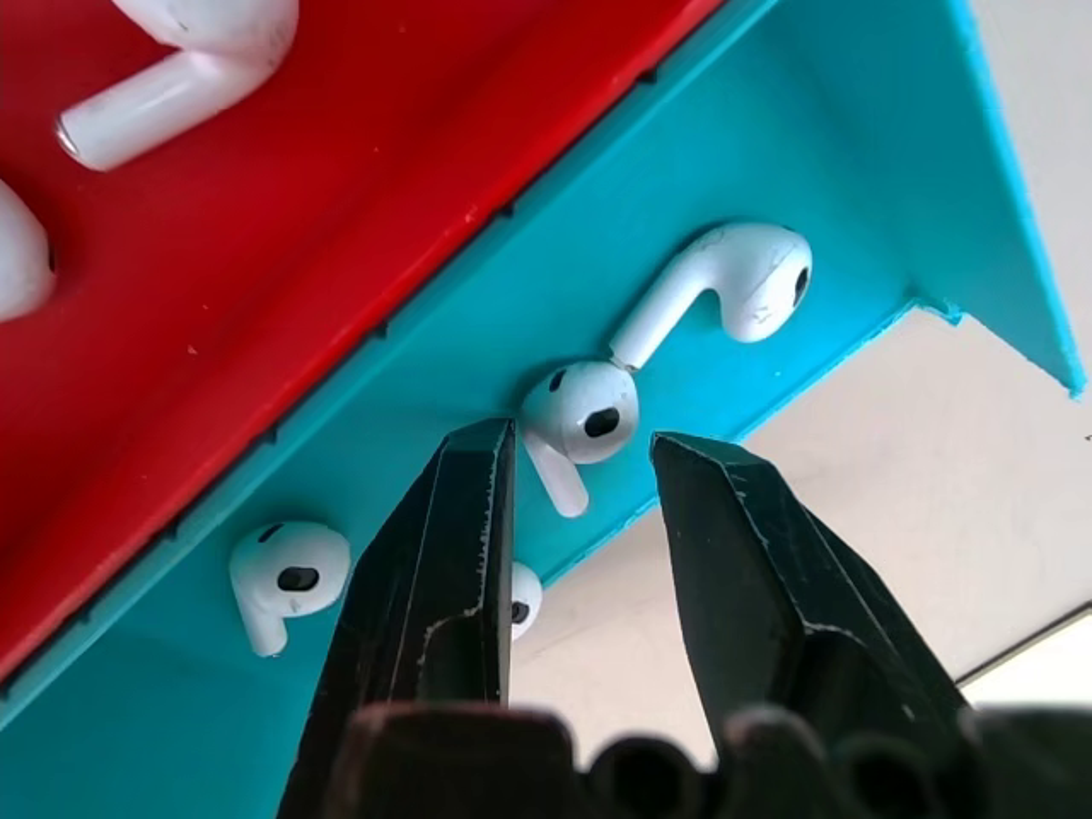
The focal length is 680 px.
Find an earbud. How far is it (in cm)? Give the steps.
Location: (290, 567)
Opposite edges: (246, 536), (315, 612)
Size in pixels = √((315 - 246)² + (612 - 536)²) = 103 px
Real size ≈ 1.6 cm
Depth = focal length · real size / size in pixels = 680 · 1.6 / 103 = 10.6 cm
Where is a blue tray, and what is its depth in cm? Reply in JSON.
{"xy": [840, 120], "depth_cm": 8.8}
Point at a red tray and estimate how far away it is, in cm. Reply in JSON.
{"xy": [229, 263], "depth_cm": 8.5}
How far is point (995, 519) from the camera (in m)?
0.161
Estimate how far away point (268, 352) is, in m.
0.074
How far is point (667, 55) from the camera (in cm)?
5.5
